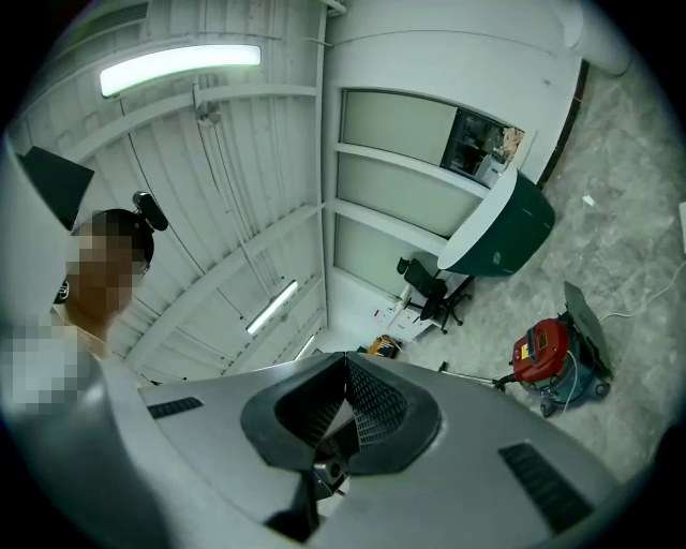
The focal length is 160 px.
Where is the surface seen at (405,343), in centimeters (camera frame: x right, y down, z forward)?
(162.9, 178.5, 386.4)

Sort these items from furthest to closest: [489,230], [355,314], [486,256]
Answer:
[355,314]
[486,256]
[489,230]

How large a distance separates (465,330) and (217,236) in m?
3.06

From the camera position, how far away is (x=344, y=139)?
1934 millimetres

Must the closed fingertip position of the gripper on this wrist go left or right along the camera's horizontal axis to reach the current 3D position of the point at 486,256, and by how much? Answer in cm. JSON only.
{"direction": "right", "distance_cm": 127.7}

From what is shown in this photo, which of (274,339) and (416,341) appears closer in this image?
(416,341)

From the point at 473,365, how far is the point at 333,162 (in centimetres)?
303.0

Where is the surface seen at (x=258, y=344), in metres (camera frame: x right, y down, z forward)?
(-1.683, 1.399, 2.888)

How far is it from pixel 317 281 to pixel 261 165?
2798 mm

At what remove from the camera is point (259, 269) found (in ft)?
7.63

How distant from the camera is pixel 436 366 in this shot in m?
1.80

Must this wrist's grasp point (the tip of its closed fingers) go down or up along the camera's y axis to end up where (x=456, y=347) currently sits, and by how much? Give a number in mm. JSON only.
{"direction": "down", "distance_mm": 816}

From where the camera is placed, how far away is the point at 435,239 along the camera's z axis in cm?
208.4

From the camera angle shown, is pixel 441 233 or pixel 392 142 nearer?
pixel 392 142

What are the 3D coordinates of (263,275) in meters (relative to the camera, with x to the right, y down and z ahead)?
(-1.275, 0.002, 2.435)

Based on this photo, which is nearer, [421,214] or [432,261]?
[421,214]

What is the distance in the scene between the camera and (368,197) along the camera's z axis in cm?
235.4

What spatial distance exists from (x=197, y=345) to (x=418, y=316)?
3.44 metres

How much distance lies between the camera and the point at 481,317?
139.3cm

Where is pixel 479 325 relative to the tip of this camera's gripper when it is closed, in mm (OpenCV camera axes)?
(1451, 481, 1264)

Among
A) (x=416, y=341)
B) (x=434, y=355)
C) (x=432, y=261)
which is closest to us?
(x=434, y=355)

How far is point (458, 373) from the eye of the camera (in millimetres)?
1278

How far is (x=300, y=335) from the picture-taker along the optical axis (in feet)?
16.03

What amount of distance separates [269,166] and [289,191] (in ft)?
1.67

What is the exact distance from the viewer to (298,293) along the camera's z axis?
3.65 m

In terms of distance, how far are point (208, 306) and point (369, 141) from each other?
9.991 ft

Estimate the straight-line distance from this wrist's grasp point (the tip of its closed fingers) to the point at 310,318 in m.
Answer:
5.36
